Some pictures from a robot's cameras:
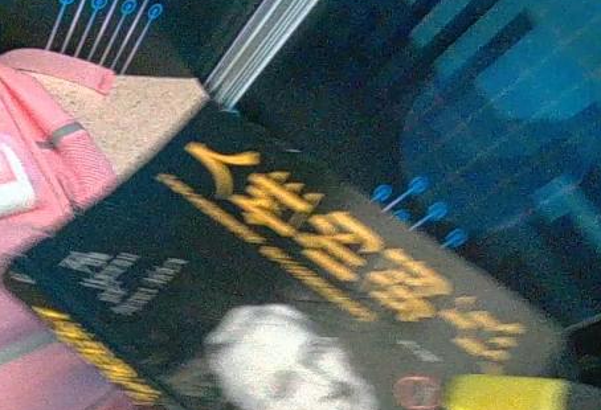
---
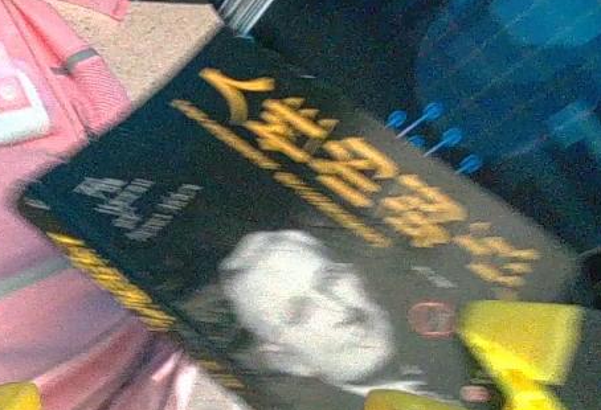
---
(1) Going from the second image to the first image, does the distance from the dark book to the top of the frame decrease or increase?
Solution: increase
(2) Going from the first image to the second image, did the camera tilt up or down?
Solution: down
